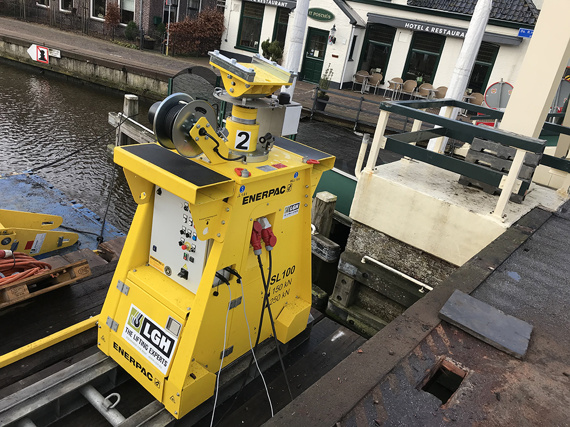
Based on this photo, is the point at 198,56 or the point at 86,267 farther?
the point at 198,56

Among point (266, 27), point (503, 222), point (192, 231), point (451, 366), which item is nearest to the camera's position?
point (451, 366)

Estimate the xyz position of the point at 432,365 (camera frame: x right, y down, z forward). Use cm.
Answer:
(89, 91, 253)

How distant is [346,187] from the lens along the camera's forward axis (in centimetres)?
764

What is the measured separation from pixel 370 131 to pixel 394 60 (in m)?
7.03

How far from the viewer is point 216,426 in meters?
3.43

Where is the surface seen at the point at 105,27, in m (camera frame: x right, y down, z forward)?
(-10.28, -10.67, 24.08)

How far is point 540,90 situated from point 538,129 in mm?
465

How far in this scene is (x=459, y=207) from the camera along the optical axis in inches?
181

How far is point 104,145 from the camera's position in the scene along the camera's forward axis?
39.8ft

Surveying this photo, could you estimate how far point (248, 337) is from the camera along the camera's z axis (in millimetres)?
3830

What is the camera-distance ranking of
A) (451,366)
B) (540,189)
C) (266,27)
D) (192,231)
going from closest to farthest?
1. (451,366)
2. (192,231)
3. (540,189)
4. (266,27)

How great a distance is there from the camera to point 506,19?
16781 mm

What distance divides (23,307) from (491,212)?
5.09 m

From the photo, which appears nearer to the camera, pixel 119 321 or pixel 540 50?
pixel 119 321

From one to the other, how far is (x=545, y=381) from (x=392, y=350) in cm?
94

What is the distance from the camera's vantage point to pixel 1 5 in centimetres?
2583

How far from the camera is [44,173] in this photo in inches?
393

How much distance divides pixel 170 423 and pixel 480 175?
3.93m

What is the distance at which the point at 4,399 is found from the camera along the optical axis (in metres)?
3.12

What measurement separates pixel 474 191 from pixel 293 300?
267cm

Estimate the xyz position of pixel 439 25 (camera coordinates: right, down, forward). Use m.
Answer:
(6.52, -7.94, 17.81)

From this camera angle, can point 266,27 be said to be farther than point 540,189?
Yes
